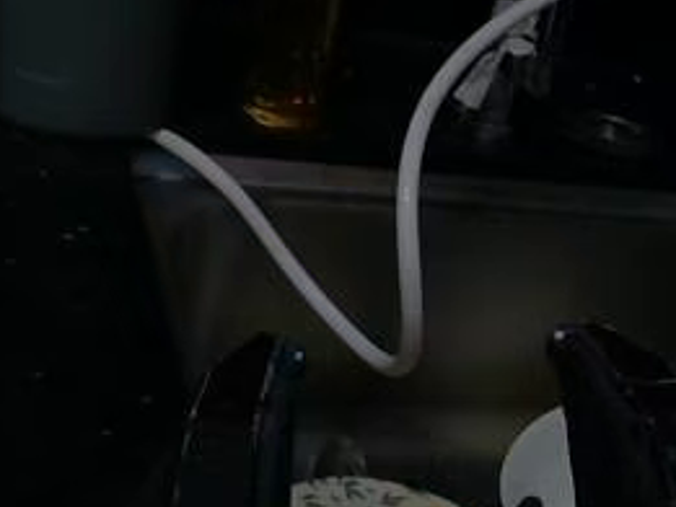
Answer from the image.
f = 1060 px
is pixel x=102, y=179 further away than 0.3 meters from cam -> yes
Depth of pixel x=1, y=265 from the viewer? No need to be exact. -> About 0.44 meters from the camera.
Which one's nearer, pixel x=156, y=16 or pixel x=322, y=99? -> Pixel x=156, y=16 sits closer.
How much distance separates the camera from pixel x=524, y=63? No need to be exact. -> It's 0.69 meters away.
For pixel x=431, y=446 and pixel x=221, y=272, how much farther from the camera is the first? No need to be exact. -> Pixel x=431, y=446 is farther by 0.11 meters.
Estimate how far pixel x=156, y=16 lies from pixel x=524, y=63 in the physical scene. No need to be exact. -> They're about 0.25 meters apart.
